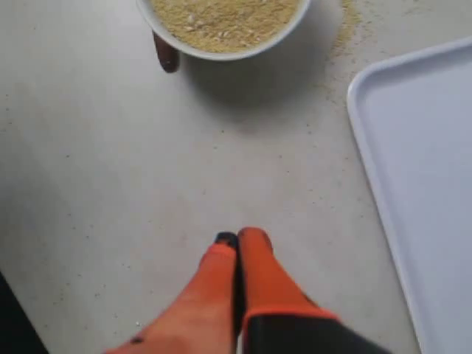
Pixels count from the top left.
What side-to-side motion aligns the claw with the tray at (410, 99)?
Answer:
13.5 cm right.
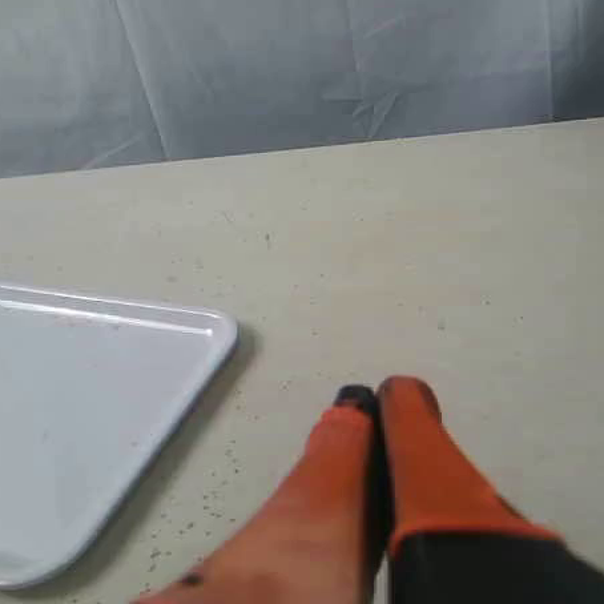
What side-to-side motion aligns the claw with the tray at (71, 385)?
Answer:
18.1 cm left.
